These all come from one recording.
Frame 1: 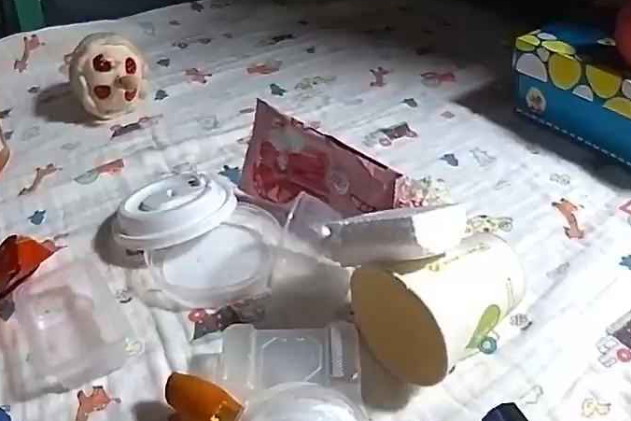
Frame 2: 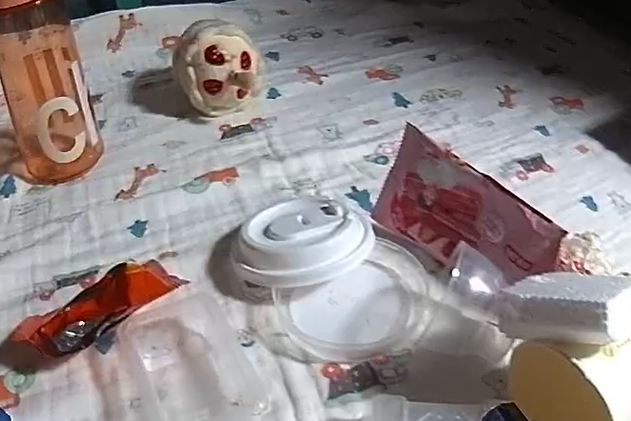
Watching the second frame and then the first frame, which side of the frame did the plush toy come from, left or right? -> right
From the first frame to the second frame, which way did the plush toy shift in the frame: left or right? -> right
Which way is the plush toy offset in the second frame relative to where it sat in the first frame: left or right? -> right
